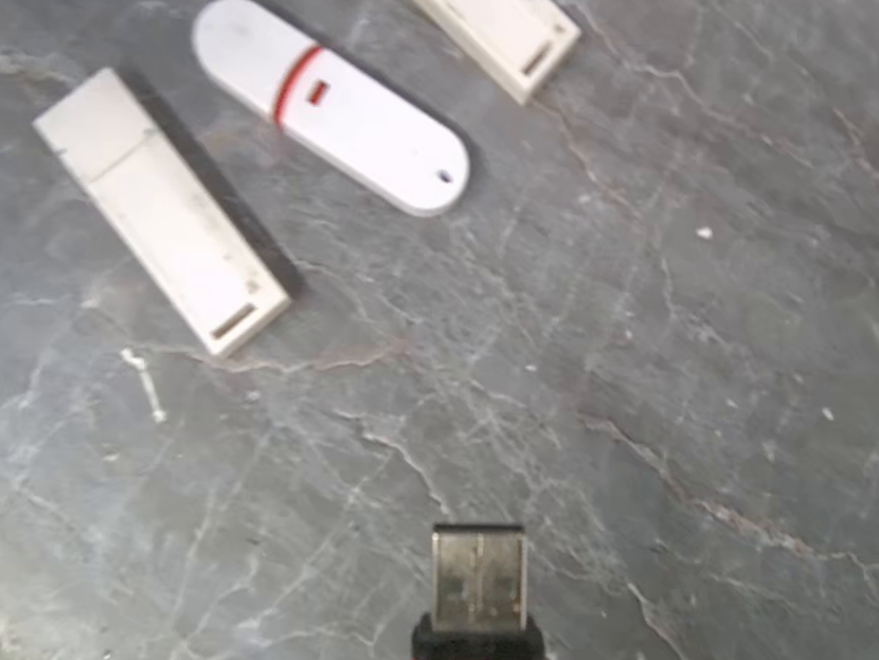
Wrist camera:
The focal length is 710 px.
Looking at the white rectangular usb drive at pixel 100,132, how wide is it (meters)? Around 0.018 m, I'd say.
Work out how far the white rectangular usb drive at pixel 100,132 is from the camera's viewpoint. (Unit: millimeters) 140 mm or so.
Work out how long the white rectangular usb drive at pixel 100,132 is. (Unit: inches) It's 2.2 in long.
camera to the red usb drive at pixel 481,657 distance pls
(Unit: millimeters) 87 mm.
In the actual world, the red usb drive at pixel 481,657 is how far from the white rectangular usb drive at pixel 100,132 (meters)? Straight line: 0.118 m.
